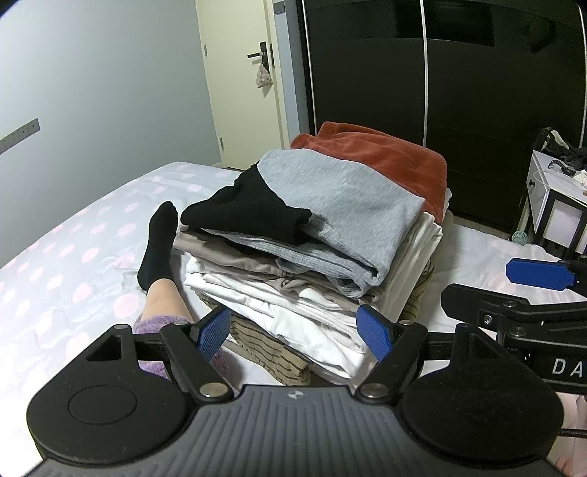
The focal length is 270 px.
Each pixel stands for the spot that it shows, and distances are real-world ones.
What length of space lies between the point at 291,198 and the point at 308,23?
166.8 cm

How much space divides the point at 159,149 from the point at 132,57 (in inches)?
30.61

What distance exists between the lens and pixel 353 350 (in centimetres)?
23.5

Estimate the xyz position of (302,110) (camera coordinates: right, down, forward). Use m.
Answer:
(0.061, -0.913, 1.676)

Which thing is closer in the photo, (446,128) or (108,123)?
(446,128)

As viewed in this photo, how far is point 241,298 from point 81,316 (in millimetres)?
448

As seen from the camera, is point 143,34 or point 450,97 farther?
point 143,34

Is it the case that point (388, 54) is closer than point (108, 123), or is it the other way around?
point (388, 54)

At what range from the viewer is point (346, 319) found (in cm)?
23.6

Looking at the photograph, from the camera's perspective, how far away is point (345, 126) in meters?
0.555

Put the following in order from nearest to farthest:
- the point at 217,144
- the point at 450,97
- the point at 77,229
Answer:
1. the point at 77,229
2. the point at 450,97
3. the point at 217,144

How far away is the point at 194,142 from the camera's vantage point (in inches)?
78.37

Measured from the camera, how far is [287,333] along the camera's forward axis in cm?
25.4

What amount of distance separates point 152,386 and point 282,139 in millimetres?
2031

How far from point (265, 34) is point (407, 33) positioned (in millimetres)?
968

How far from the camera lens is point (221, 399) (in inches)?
2.29

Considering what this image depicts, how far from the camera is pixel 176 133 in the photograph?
1.851m

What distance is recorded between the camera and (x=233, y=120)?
6.753 ft

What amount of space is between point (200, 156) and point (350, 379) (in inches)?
86.66

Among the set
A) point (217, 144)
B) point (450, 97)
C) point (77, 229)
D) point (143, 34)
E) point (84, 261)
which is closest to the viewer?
point (84, 261)

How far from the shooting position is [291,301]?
260 millimetres

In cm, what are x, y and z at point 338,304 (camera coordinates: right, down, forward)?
(4.0, 5.1, 23.5)

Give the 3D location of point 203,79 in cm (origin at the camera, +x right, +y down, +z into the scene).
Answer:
(-73.2, -135.7, 183.3)
